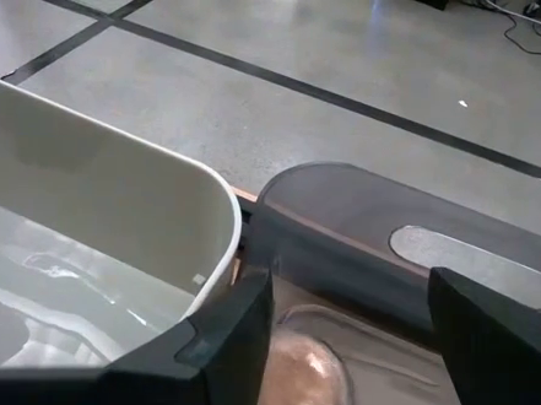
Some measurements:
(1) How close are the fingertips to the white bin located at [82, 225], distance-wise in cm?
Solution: 12.4
